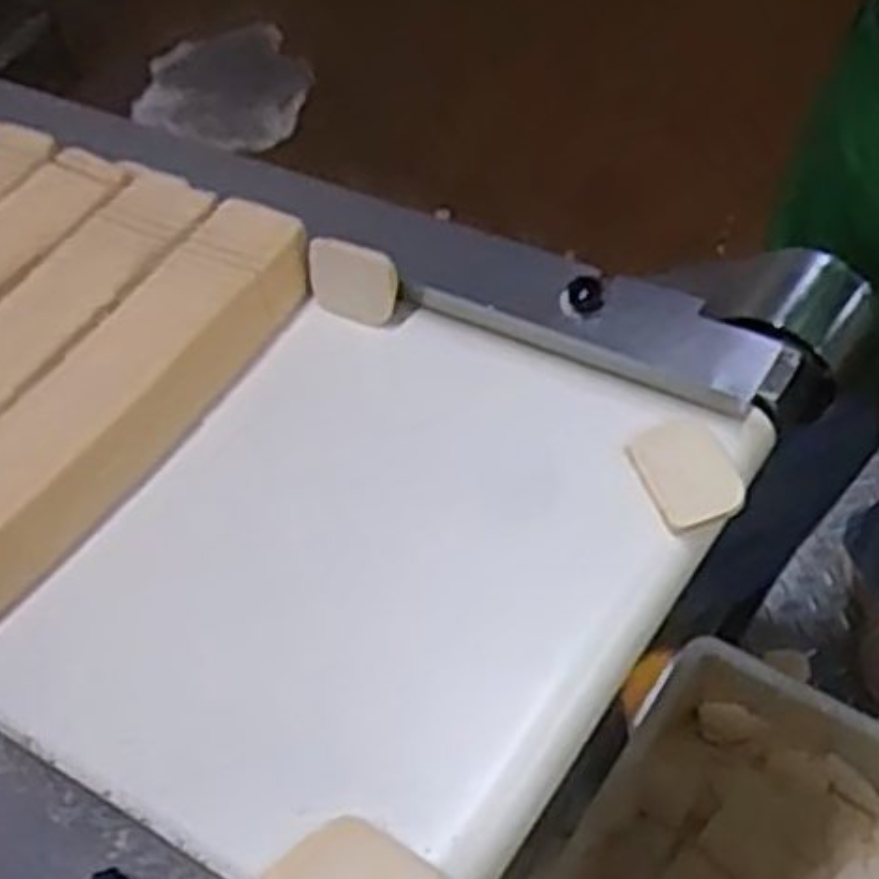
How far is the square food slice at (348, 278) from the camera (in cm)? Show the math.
Endpoints: (309, 283), (400, 283)
Actual size ≈ 6.5 cm
Size in the image = 400 - 309 = 91 px
Focal length ≈ 1180 px
Distance = focal length × actual size / size in the image = 1180 × 6.5 / 91 = 84.3 cm
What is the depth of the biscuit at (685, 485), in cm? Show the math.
Endpoints: (661, 423), (716, 524)
Actual size ≈ 7.2 cm
Size in the image = √((716 - 661)² + (524 - 423)²) = 115 px
Distance = focal length × actual size / size in the image = 1180 × 7.2 / 115 = 73.9 cm
